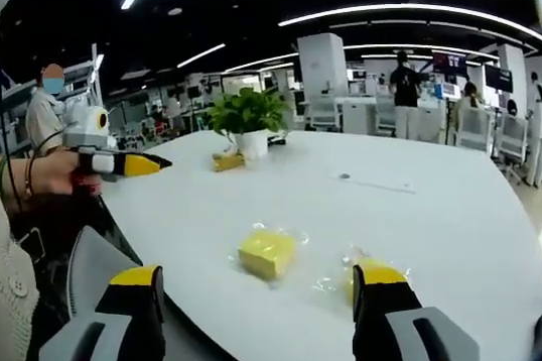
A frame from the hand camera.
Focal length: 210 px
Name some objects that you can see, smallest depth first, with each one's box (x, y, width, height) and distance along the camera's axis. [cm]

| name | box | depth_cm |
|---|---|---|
| yellow wrapped block | [239, 231, 56, 49] | 34.8 |
| green potted plant | [209, 88, 79, 71] | 81.2 |
| yellow wrapped block | [213, 153, 32, 19] | 87.9 |
| white office chair | [375, 97, 21, 38] | 272.1 |
| white office chair | [343, 102, 26, 33] | 297.4 |
| white office chair | [308, 96, 33, 34] | 343.8 |
| computer monitor | [293, 59, 9, 24] | 524.7 |
| computer monitor | [187, 87, 14, 12] | 554.9 |

